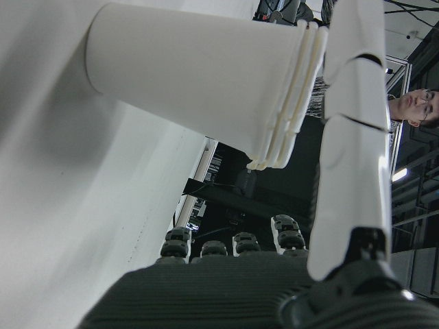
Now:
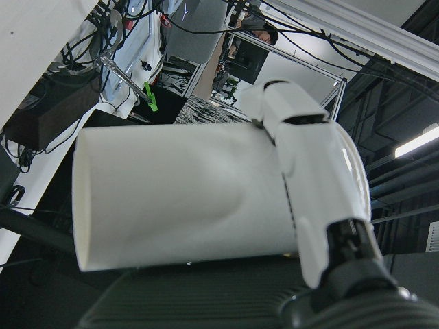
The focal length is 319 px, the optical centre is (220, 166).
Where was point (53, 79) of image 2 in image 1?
hidden
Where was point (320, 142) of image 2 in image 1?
moved
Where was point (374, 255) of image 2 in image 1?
on the gripper
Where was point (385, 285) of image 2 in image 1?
on the gripper
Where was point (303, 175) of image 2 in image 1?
moved
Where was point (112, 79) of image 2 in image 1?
hidden
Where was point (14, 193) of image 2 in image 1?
hidden
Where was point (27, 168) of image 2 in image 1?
hidden
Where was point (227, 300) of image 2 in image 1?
on the gripper
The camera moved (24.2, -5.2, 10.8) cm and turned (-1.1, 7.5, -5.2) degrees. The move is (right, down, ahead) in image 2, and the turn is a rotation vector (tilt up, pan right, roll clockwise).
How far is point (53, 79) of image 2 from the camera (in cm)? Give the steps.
Match in image 1: hidden, so can't triangulate
Depth ≈ 61.4 cm
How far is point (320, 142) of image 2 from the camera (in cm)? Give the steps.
Match in image 1: it moved, so can't triangulate
Depth ≈ 10.1 cm
